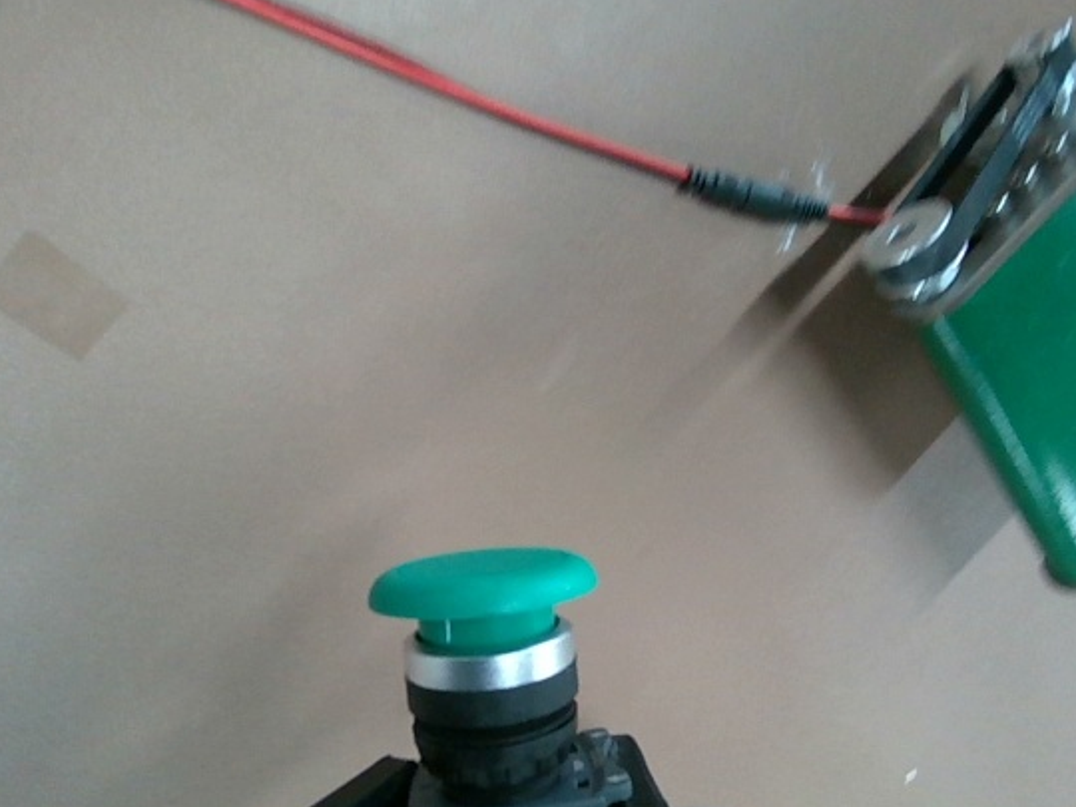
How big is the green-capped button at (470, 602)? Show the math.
Real span ≈ 3.5 cm
Edges: (373, 609), (584, 594)
Apparent span = √((584 − 373)² + (609 − 594)²) = 212 px
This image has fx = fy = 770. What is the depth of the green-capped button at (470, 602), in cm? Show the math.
Depth = focal length × real span ÷ apparent span = 770 × 3.5 ÷ 212 = 12.7 cm
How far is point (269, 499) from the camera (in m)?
0.253
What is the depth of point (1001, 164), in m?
0.249
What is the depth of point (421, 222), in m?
0.245
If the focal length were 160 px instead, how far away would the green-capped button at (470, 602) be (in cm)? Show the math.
Depth = focal length × real span ÷ apparent span = 160 × 3.5 ÷ 212 = 2.6 cm
